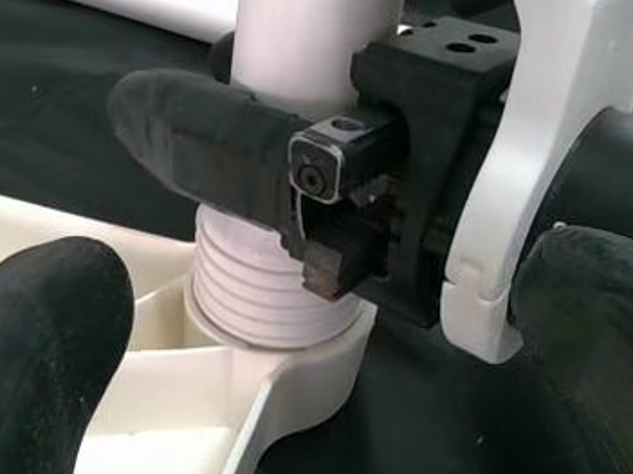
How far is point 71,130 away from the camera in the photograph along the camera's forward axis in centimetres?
30.5

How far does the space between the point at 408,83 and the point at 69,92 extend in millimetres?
231

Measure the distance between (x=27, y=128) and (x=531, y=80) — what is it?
0.789 ft

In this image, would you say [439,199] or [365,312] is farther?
[365,312]

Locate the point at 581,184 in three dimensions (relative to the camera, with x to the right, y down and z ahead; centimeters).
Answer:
(4.4, -0.9, 12.6)

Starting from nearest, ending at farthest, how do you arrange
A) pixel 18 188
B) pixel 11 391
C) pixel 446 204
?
pixel 11 391 → pixel 446 204 → pixel 18 188

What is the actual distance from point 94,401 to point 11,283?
1.8cm

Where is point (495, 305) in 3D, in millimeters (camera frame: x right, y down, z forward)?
(31, 12, 133)

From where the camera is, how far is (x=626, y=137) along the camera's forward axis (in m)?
0.13

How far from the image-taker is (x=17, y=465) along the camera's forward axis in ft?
0.20

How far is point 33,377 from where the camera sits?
0.07 m

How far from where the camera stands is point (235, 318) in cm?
18.2

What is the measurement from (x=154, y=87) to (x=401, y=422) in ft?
0.39

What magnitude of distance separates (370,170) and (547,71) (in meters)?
0.03

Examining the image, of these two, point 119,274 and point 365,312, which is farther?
point 365,312

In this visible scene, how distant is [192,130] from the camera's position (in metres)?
0.15

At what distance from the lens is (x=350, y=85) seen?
0.15m

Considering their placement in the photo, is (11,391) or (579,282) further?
(579,282)

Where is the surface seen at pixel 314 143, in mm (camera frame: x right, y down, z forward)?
(0, -17, 130)

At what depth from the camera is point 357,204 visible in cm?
15.0

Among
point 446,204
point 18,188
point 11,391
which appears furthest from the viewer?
point 18,188

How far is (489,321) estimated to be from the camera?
0.443ft
